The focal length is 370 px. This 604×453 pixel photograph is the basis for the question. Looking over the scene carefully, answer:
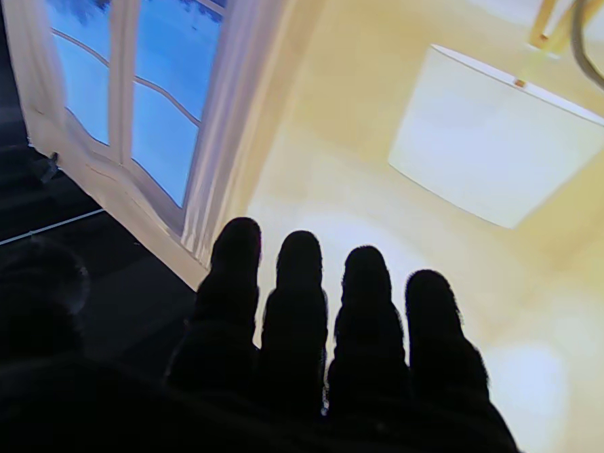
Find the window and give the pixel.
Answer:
[127,90]

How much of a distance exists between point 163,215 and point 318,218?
1.171 feet

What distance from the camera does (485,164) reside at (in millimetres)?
518

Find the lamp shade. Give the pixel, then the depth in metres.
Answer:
[487,140], 0.506 metres

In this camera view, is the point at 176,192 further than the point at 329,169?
Yes

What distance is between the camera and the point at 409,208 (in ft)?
1.91

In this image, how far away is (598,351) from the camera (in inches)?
20.80

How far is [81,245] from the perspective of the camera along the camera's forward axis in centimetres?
266.2

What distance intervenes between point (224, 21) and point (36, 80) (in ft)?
2.16

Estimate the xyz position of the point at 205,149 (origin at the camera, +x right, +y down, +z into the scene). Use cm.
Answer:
(-17.4, -13.7, 64.8)

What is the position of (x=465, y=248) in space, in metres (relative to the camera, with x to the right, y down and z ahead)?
(0.240, 0.033, 0.569)

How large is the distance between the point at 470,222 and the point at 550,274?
0.12 m

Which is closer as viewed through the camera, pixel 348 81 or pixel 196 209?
pixel 348 81

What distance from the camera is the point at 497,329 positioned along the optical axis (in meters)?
0.59

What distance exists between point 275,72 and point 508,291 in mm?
481

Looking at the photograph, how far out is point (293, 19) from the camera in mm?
553

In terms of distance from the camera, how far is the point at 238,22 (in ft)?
1.80

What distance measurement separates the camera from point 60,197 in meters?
2.95

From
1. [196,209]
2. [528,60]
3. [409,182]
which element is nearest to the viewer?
[528,60]
